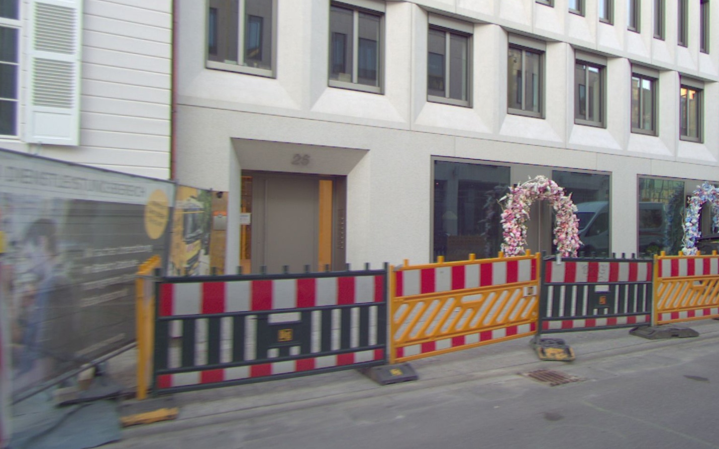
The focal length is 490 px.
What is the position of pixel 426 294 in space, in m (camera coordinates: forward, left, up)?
(5.21, -0.72, -0.71)

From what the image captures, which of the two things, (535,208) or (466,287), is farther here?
(535,208)

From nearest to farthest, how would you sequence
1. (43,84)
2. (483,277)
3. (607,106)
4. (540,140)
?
(483,277) → (43,84) → (540,140) → (607,106)

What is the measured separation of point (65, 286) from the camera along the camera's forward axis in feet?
14.7

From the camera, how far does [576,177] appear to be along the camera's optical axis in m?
38.5

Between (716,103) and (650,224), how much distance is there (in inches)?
195

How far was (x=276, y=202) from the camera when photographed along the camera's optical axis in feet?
39.1

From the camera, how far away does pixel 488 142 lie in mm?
12772

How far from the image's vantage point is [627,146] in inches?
596

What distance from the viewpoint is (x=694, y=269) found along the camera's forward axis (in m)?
7.24

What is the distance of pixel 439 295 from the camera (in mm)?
5278

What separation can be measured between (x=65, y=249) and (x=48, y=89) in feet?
17.3

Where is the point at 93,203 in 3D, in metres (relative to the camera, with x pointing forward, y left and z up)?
(4.80, 2.44, 0.19)

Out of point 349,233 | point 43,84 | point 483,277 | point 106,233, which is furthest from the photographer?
point 349,233

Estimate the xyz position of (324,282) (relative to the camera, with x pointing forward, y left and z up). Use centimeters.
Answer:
(469, 31, -52)

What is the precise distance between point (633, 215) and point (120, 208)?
15.0 metres

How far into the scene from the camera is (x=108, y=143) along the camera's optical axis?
8.87 meters

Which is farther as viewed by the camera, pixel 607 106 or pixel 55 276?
pixel 607 106

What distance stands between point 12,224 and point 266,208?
8.00 m

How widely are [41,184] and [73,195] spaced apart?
1.38 feet

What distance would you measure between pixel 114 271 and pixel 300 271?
209cm

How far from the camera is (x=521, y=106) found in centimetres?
1359

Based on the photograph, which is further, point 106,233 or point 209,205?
point 209,205
